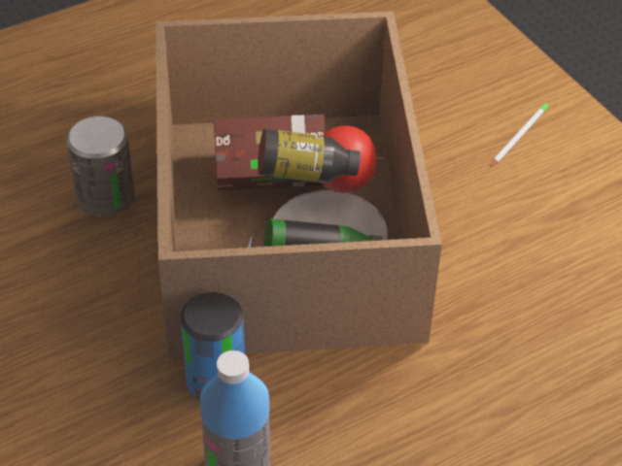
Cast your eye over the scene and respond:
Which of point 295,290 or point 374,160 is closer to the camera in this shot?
point 295,290

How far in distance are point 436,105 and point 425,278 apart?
0.432 m

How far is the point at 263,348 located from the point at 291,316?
0.203 ft

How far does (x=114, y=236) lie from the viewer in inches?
63.70

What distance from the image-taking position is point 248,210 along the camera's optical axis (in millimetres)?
1648

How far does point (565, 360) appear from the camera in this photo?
4.915 ft

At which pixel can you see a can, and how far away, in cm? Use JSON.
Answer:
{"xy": [101, 166], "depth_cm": 157.0}

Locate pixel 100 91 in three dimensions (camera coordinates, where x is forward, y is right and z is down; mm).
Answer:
(1801, -290, -195)

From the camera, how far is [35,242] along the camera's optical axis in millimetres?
1609

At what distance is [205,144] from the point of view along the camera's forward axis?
1.728 metres

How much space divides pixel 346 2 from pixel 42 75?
1.515 ft

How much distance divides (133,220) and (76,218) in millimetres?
72

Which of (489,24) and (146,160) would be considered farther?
(489,24)

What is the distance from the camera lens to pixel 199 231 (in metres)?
1.622

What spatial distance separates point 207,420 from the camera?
128.0 cm

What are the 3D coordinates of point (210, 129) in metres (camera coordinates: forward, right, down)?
(1.748, -0.135, -0.138)

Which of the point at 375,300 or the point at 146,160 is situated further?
the point at 146,160

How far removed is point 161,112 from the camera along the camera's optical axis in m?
1.522
